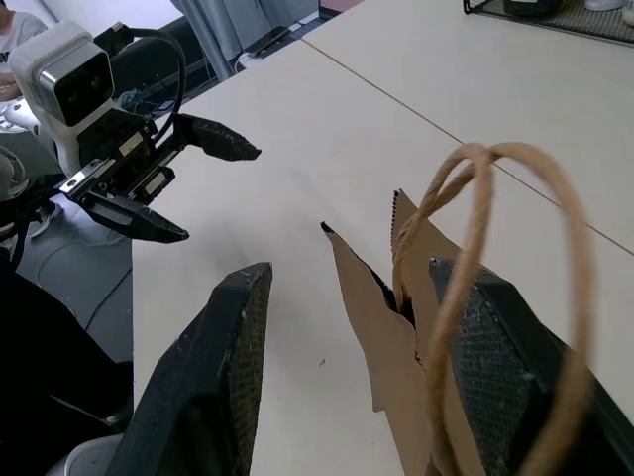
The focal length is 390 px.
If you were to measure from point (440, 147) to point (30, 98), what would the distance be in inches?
13.80

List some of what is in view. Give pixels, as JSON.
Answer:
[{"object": "cord handles", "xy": [478, 213]}]

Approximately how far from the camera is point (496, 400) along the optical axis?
0.068 meters

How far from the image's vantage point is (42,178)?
1.059 ft

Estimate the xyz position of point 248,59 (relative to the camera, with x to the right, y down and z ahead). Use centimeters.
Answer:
(-18.9, -53.6, 116.8)

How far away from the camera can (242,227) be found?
430 mm

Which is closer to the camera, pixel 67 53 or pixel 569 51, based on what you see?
pixel 67 53

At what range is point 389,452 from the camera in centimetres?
23.4

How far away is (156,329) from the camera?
0.379 m

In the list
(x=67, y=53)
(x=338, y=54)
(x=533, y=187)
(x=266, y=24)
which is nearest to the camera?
(x=67, y=53)

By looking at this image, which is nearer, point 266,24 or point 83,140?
point 83,140

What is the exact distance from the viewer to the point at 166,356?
0.066 m

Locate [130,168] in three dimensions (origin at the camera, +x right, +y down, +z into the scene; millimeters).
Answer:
(-127, -49, 272)

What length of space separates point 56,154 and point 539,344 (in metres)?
0.313

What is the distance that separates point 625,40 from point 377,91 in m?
0.268

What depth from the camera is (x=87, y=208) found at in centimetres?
24.9

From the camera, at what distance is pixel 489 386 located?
0.070m
